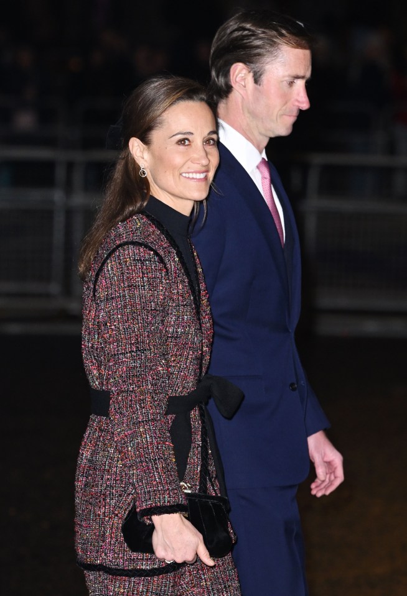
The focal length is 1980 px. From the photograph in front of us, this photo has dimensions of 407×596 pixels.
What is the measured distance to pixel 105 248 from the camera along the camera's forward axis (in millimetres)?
4723

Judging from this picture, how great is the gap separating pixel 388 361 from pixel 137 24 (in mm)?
23483

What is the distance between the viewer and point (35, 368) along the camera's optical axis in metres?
15.6

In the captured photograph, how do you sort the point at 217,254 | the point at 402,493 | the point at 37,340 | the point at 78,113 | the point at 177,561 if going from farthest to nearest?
the point at 78,113
the point at 37,340
the point at 402,493
the point at 217,254
the point at 177,561

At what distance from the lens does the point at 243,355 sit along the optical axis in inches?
226

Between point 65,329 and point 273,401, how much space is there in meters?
12.5

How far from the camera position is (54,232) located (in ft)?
62.2

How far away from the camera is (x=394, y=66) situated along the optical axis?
104 ft

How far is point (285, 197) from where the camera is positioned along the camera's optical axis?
649 cm

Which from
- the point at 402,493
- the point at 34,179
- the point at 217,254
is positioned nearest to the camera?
the point at 217,254

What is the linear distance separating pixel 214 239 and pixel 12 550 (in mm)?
3869

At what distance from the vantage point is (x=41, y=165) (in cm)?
2408

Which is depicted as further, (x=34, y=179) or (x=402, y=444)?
(x=34, y=179)

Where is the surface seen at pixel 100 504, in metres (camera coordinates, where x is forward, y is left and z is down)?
(4.75, 0.25, 0.50)

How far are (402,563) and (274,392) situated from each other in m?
3.41

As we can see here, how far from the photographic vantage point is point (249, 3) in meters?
37.7

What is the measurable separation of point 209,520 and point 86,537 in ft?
1.14

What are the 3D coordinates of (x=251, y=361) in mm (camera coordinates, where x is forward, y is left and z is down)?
(5754, -140, 184)

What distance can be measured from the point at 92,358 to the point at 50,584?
3.90 meters

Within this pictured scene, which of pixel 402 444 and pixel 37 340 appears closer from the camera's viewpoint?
pixel 402 444

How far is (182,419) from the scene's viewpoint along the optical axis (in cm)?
489

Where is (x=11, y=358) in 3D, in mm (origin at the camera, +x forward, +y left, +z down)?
(16297, 1580, 497)

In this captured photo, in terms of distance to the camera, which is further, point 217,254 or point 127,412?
point 217,254
